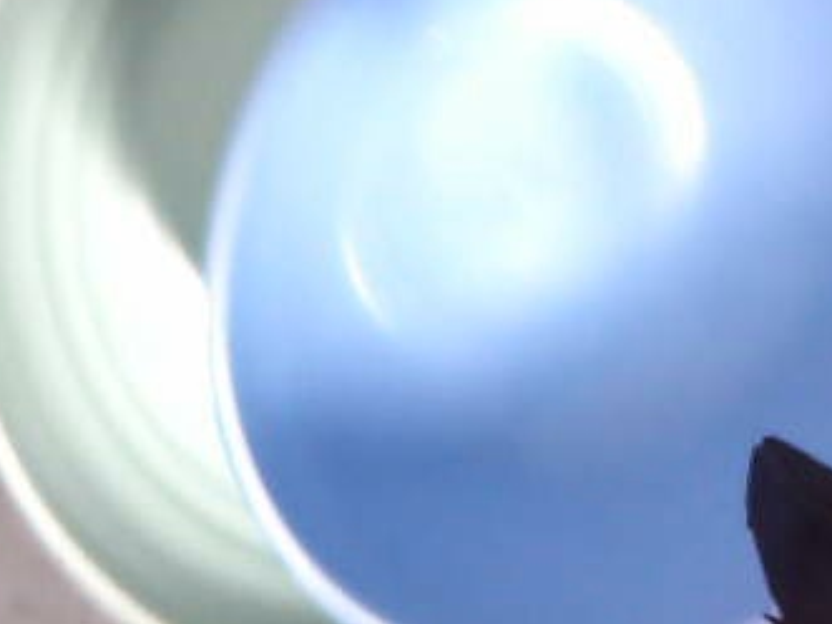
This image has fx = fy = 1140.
How much more forward travel do the fingers need to be level with the blue bowl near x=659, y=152?
[A] 4.0 inches [B] 7.6 inches

A

how far left-right is the blue bowl relative to the hand
[A] right 2.3 inches [B] left 2.3 inches

A

